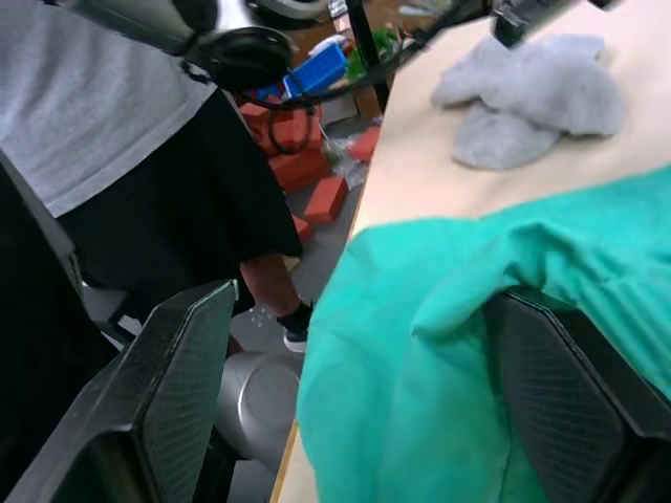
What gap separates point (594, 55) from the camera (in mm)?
297

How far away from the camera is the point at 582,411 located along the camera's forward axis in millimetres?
61

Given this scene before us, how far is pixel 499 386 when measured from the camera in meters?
0.093

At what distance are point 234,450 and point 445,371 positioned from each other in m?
0.307

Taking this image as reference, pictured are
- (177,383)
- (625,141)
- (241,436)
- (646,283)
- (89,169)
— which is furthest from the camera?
(89,169)

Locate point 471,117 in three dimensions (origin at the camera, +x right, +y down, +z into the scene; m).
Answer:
(0.104, -0.100, 0.309)

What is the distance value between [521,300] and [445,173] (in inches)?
8.73

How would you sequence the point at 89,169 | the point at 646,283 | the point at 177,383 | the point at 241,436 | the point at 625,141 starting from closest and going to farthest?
the point at 177,383 < the point at 646,283 < the point at 625,141 < the point at 241,436 < the point at 89,169

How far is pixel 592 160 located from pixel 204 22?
26.0cm

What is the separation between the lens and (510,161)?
0.871ft

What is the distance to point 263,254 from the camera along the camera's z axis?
0.844 m

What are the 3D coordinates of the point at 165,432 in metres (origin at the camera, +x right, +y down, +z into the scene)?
(-0.026, 0.028, 0.060)

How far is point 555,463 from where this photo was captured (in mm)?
68

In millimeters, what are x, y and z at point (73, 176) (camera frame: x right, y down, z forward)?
(-333, -92, 511)

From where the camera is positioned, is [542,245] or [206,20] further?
[206,20]

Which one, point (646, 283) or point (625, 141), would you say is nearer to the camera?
point (646, 283)

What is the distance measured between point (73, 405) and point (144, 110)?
0.552 m

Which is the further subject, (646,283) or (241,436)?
(241,436)

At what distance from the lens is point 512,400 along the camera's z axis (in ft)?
0.264

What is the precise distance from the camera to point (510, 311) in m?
0.082

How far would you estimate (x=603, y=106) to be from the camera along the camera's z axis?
0.831ft

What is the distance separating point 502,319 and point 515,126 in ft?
0.779

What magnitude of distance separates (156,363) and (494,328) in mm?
65
